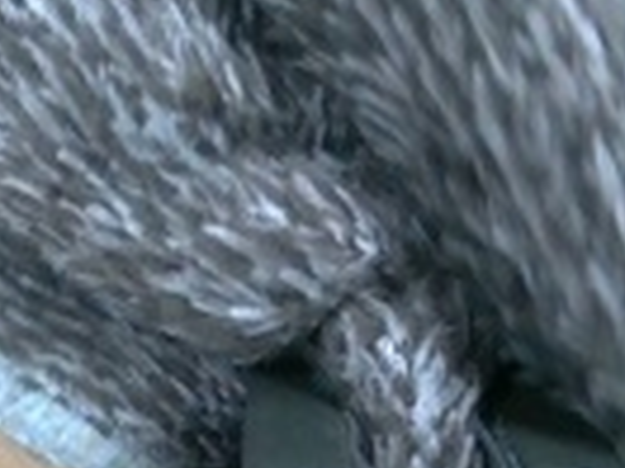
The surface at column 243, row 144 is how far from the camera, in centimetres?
9.1 cm
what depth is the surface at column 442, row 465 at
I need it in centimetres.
8.5 cm
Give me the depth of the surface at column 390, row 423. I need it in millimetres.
86 mm
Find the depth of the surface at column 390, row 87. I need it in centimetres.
8.8 cm
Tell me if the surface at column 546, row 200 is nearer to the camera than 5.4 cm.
No
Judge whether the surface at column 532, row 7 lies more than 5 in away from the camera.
No
